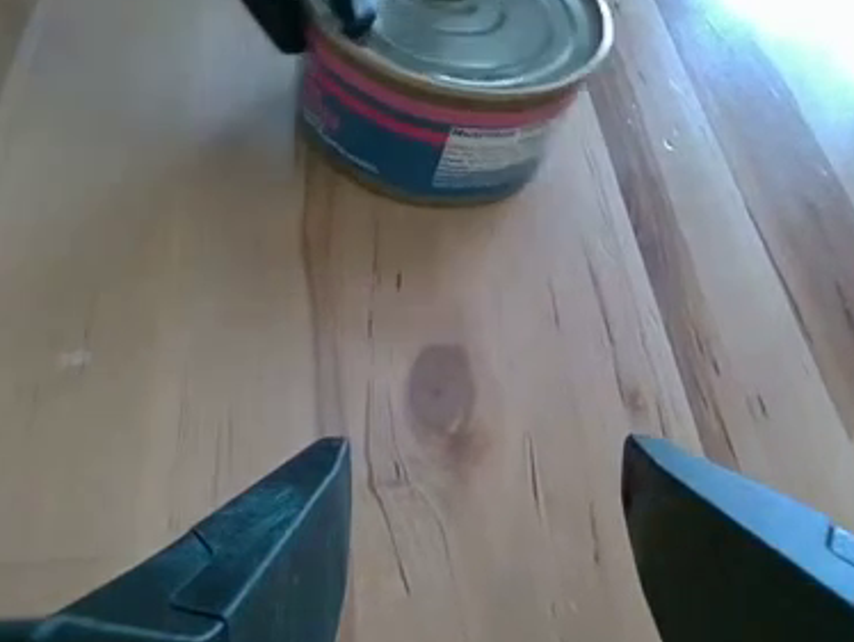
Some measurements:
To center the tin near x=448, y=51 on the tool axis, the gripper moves 0.6 centimetres left and 5.8 centimetres up.
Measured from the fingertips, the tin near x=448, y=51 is 12.4 centimetres away.
